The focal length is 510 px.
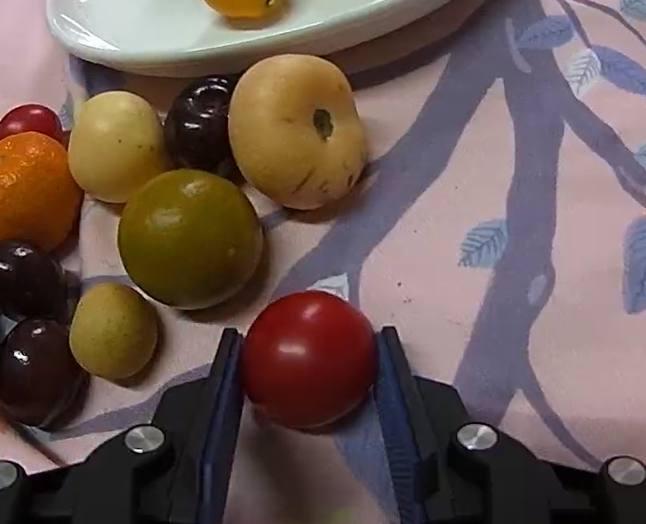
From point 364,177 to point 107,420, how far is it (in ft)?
0.36

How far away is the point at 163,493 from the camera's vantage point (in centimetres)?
7.0

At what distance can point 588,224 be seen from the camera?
13.3 cm

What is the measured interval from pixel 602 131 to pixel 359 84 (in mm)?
90

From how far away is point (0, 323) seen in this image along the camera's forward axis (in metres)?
0.16

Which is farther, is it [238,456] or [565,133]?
[565,133]

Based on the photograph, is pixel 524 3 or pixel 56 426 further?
pixel 524 3

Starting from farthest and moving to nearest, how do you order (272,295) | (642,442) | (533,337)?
(272,295)
(533,337)
(642,442)

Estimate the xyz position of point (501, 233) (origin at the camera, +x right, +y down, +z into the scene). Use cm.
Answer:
(5.1, -0.8, 13.9)

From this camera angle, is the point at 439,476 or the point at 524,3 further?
the point at 524,3

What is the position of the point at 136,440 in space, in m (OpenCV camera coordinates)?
(-0.031, 0.030, 0.077)

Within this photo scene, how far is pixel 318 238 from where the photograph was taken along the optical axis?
14.9 centimetres

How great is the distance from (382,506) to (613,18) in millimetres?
200

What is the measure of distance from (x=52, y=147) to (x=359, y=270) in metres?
0.12

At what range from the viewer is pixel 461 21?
18.3 cm

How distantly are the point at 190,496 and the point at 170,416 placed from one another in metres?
0.02

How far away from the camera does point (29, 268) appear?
0.456 feet

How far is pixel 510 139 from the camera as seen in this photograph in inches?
6.06

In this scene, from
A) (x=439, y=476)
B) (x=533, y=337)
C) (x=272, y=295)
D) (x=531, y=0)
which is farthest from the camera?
(x=531, y=0)

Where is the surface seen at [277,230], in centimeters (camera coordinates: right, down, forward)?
(-1.4, -1.0, 15.3)

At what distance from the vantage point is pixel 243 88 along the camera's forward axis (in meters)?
0.14

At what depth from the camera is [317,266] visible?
0.476 feet

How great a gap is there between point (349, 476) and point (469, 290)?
0.191ft
